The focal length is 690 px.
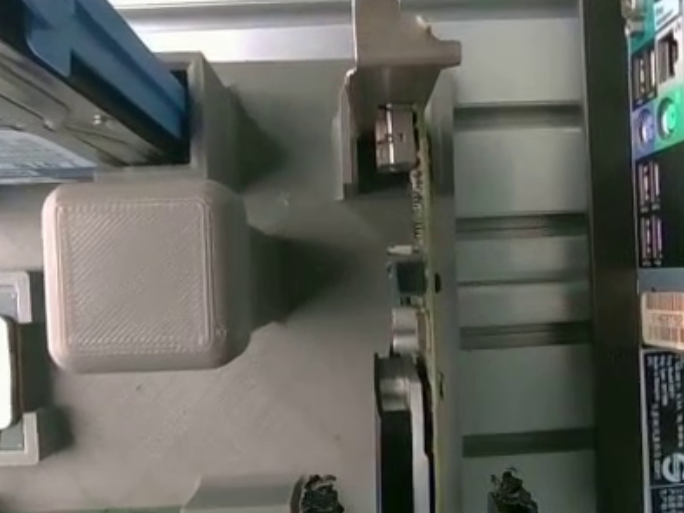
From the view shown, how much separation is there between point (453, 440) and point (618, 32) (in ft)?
0.494

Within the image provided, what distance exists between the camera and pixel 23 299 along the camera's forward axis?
23.1 centimetres

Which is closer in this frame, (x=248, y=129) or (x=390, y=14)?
(x=390, y=14)

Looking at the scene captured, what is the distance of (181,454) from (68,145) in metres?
0.116

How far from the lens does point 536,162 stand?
0.245 metres

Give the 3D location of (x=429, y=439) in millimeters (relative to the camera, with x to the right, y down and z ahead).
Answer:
(21, 45, 164)

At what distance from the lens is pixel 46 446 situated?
0.768 feet

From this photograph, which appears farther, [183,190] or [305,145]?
[305,145]

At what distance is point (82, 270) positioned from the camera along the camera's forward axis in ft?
0.338

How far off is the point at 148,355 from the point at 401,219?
0.496 ft

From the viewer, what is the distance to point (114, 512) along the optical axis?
23.8 centimetres

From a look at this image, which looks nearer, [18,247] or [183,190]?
[183,190]

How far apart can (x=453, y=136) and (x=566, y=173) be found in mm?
43

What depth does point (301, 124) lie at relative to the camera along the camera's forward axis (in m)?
0.245

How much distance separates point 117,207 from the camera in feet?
0.339

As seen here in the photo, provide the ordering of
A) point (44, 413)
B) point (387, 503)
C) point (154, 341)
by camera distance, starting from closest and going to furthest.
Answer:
point (154, 341)
point (387, 503)
point (44, 413)

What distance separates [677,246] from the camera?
0.651ft

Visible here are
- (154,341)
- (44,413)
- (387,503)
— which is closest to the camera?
(154,341)

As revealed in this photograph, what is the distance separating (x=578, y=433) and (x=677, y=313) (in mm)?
65

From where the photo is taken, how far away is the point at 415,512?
6.44 inches

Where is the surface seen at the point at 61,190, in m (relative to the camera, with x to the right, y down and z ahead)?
(-0.041, -0.010, 0.105)

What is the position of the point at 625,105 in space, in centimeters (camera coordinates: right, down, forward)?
(9.5, -5.1, 22.7)

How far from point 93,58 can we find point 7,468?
0.548ft
